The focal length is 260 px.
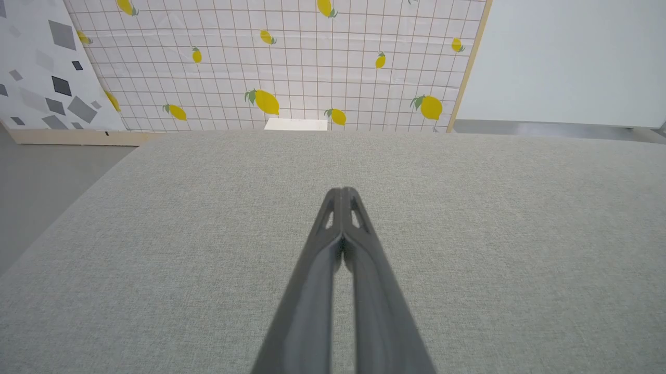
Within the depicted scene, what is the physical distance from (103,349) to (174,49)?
2.955 feet

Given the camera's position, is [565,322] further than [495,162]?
No

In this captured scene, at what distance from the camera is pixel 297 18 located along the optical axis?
0.750 m

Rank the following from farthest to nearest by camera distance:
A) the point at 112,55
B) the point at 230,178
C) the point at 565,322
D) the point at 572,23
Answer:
1. the point at 572,23
2. the point at 112,55
3. the point at 230,178
4. the point at 565,322

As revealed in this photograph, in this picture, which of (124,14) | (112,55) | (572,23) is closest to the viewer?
(124,14)

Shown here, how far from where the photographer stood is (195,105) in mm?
930

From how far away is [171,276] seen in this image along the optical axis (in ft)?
0.713

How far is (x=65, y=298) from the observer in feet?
0.659

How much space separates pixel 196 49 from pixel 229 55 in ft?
0.343

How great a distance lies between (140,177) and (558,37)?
138.3 cm

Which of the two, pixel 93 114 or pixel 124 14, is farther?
pixel 93 114

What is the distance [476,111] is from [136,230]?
1265mm

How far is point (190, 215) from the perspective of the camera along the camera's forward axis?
10.74 inches

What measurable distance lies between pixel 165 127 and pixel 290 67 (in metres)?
0.566

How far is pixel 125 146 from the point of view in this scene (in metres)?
1.051

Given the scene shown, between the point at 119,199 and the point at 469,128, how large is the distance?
1278 mm

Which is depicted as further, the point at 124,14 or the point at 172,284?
the point at 124,14

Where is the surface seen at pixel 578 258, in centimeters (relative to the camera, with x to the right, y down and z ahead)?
(23.6, 7.9, 23.1)

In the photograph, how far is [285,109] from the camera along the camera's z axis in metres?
0.934

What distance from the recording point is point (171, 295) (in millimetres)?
204

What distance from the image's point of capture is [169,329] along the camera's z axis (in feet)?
0.605

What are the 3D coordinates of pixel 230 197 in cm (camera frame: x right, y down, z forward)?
(-11.8, 2.4, 29.4)

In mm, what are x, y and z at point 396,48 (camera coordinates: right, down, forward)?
(204, -409, 802)
